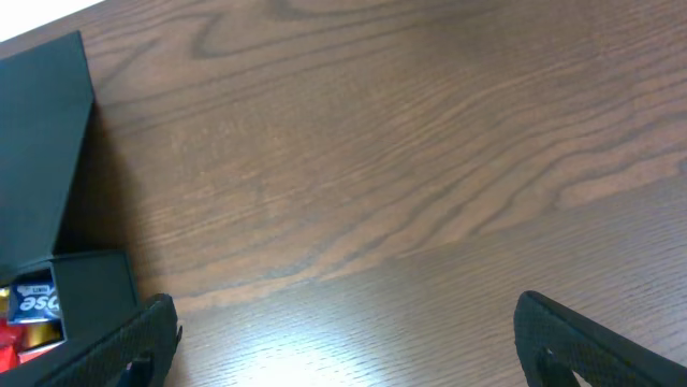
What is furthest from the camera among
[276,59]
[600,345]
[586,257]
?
[276,59]

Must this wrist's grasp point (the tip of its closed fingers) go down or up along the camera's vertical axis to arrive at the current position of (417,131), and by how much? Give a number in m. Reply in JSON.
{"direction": "up", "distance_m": 0.091}

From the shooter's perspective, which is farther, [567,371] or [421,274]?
[421,274]

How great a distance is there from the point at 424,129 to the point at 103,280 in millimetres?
324

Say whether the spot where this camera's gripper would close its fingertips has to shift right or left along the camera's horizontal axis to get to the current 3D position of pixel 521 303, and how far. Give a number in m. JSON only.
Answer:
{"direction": "right", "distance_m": 0.047}

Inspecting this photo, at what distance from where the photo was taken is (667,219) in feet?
0.958

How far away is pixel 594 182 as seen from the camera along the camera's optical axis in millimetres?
301

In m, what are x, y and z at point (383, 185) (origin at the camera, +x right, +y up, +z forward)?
(0.040, 0.006, 0.324)

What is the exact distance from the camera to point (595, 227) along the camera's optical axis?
0.299 metres

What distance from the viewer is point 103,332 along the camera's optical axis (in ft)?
0.234

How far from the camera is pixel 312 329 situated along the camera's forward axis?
323mm

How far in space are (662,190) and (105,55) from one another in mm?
551

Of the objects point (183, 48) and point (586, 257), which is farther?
point (183, 48)

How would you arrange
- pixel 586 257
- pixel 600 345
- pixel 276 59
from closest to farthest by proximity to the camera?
pixel 600 345 → pixel 586 257 → pixel 276 59

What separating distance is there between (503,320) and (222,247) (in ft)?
0.875

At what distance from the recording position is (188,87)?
1.164ft

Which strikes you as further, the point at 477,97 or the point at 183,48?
the point at 183,48

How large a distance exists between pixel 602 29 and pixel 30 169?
54.9 centimetres

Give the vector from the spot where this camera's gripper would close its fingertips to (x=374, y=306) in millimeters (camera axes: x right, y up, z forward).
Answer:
(31, -70, 223)

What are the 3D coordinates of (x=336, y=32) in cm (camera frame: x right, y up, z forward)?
(-0.4, 15.5, 33.9)

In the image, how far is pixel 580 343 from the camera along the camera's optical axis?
68mm

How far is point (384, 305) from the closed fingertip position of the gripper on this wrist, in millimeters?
235

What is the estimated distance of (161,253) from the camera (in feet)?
1.136

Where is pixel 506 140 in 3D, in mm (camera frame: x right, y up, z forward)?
(150, 46, 313)

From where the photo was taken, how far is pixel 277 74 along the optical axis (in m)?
0.344

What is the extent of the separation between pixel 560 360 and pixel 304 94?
307 mm

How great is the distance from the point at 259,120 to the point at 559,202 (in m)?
0.287
